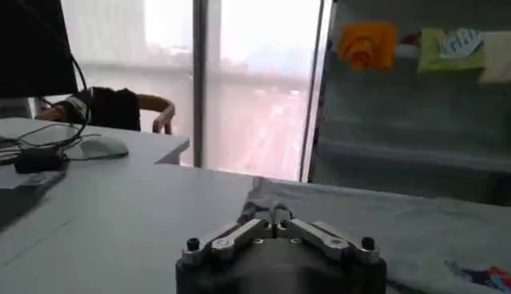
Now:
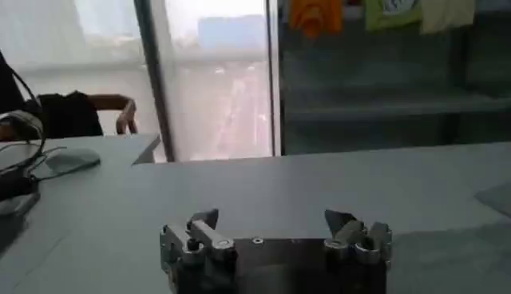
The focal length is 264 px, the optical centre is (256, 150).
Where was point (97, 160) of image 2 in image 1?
[126, 152]
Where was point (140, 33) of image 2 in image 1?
[194, 45]
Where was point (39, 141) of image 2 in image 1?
[80, 126]
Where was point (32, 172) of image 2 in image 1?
[65, 151]
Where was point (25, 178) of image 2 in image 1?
[57, 156]
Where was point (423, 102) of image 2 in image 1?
[472, 156]
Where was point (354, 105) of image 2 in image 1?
[394, 146]
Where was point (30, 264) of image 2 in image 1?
[36, 237]
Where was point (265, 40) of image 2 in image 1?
[310, 68]
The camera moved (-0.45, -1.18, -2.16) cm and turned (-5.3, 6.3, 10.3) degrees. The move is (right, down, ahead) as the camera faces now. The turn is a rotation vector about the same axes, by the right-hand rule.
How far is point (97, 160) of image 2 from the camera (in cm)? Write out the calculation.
Match in image 1: (126, 152)
Lens distortion: small
Without the rotation = (126, 152) rotated by (5.3, -6.3, -10.3) degrees = (88, 154)
Shift in x = 88 − 97 = -9 px, too small to triangulate
Estimated depth ≈ 56.8 cm
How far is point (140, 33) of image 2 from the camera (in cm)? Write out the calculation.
Match in image 1: (194, 45)
Lens distortion: small
Without the rotation = (194, 45) rotated by (5.3, -6.3, -10.3) degrees = (137, 28)
Shift in y = 28 − 33 = -5 px, too small to triangulate
Estimated depth ≈ 147.6 cm
